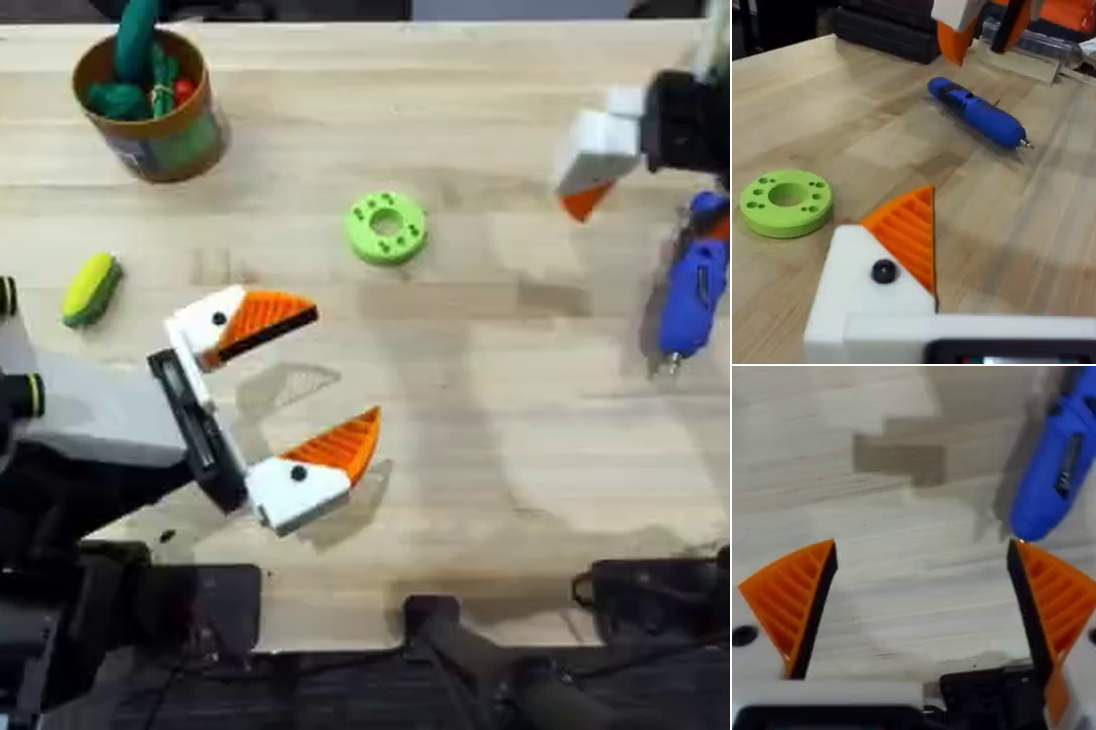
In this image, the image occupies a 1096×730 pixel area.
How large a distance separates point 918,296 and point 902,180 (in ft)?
1.10

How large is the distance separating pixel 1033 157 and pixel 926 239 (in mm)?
427

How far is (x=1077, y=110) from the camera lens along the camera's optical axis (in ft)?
2.32

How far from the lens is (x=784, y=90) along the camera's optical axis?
60.0 cm

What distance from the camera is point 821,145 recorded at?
49.3 centimetres

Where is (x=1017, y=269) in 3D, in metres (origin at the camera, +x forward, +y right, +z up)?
(0.367, 0.105, -0.088)

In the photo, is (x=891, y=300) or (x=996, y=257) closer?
(x=891, y=300)

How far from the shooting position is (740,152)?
45.8 cm

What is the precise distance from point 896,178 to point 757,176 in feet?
0.52

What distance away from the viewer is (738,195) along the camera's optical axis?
0.40 metres

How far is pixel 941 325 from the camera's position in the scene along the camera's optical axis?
0.10m

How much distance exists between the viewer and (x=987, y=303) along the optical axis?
32.9 centimetres

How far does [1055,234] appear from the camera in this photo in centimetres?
41.5

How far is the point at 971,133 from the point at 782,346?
0.40 m

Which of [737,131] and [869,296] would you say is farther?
[737,131]

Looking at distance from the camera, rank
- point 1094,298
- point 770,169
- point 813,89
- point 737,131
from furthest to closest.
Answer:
point 813,89 > point 737,131 > point 770,169 > point 1094,298

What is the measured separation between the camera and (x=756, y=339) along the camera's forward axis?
28.1 centimetres

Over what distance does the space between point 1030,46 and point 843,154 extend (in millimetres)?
516

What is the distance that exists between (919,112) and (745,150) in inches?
10.55

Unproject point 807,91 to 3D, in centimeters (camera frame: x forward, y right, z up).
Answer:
(60.7, -17.2, 14.6)

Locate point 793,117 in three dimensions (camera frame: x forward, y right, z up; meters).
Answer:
(0.539, -0.173, 0.092)

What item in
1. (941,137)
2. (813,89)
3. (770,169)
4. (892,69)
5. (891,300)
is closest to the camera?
(891,300)

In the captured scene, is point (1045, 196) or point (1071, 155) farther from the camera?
point (1071, 155)
